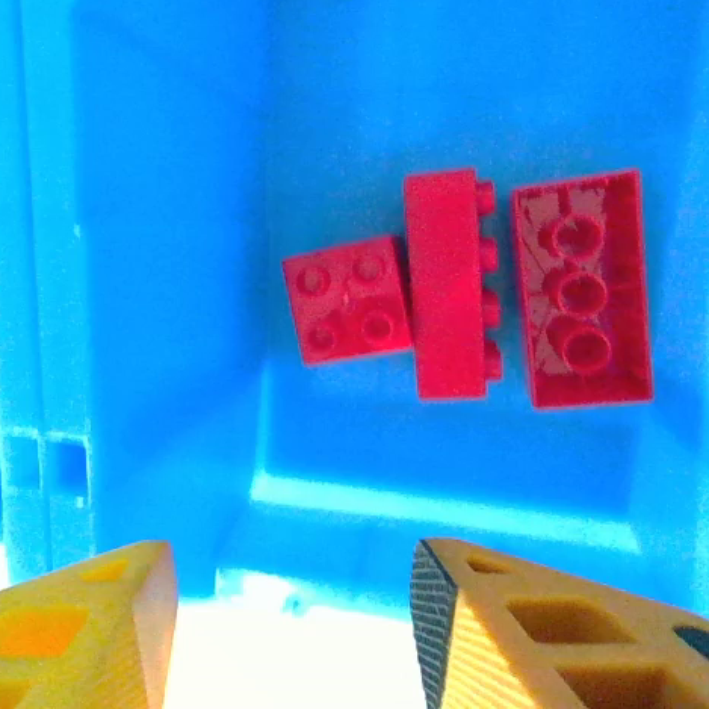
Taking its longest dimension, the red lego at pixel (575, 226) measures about 6.3 cm.
